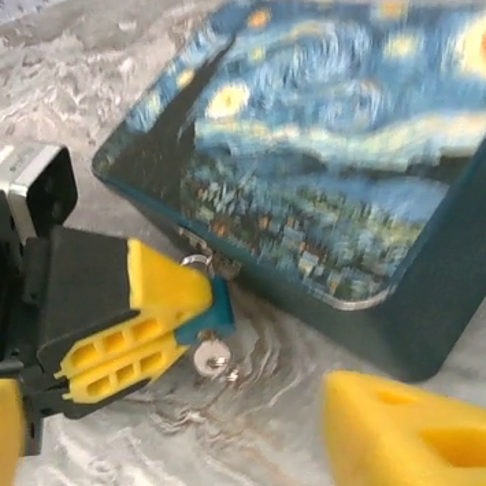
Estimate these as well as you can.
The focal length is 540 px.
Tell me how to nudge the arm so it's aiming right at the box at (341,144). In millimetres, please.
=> right by 64; up by 7
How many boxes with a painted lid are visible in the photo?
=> There is one box with a painted lid.
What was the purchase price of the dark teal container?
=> The photo cannot show that.
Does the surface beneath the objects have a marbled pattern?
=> Yes, it does.
